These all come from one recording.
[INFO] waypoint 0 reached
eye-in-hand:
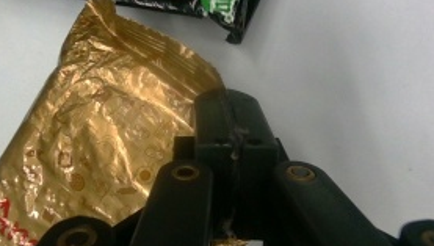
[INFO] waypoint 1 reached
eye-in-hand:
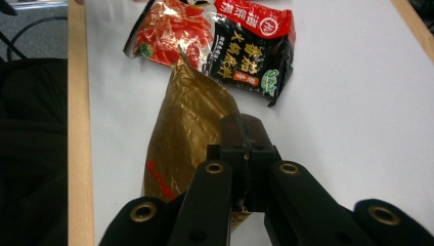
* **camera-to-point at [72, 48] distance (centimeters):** 31.5
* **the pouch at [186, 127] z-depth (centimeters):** 12.0
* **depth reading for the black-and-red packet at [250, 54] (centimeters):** 30.2
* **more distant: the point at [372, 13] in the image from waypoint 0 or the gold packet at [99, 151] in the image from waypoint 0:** point at [372, 13] in the image from waypoint 0
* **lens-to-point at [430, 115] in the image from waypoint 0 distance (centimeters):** 17.8
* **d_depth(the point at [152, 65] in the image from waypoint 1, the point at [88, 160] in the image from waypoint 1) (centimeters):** 4.7
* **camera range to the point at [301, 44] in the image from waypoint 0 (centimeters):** 17.3
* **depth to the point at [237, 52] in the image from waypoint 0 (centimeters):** 17.0
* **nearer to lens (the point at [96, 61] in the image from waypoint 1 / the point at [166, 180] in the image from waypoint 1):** point at [166, 180] in the image from waypoint 1
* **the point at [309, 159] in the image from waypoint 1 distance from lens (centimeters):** 27.2
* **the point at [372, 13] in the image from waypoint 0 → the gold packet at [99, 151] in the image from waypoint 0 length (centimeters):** 15.1
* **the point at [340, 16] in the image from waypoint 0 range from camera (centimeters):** 17.5
